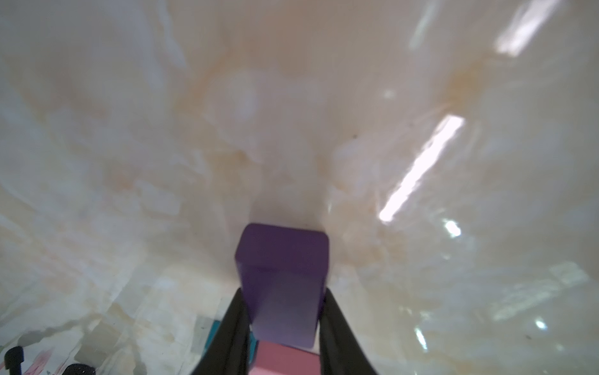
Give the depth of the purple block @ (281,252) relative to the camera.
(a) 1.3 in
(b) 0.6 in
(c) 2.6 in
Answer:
c
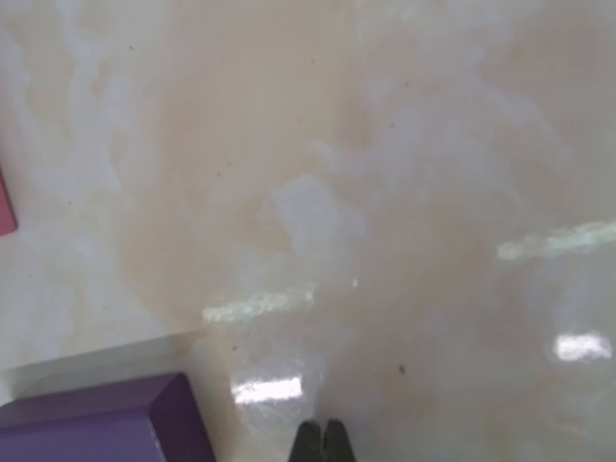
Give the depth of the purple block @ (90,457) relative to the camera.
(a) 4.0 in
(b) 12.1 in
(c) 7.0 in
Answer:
a
